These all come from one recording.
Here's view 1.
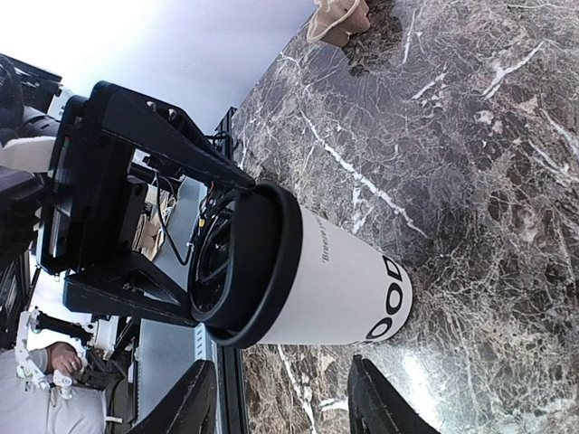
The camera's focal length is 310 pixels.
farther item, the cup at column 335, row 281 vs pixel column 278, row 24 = pixel column 278, row 24
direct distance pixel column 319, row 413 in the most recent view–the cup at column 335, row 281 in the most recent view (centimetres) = 15
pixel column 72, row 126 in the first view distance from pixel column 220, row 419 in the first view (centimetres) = 34
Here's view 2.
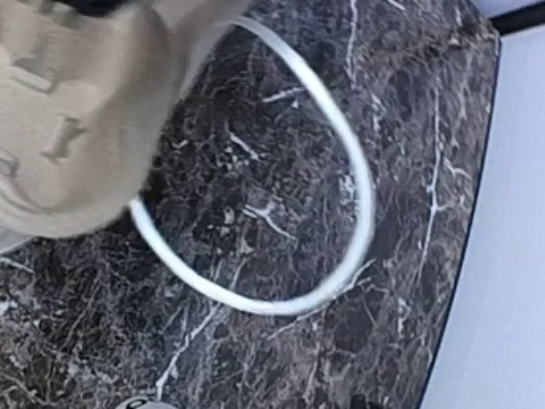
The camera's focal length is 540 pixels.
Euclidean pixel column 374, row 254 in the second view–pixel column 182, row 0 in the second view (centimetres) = 47
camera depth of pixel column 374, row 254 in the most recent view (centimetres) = 63
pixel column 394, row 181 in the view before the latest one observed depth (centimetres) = 24
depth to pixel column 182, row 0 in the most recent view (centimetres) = 21
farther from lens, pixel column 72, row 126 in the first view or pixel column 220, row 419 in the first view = pixel column 220, row 419 in the first view
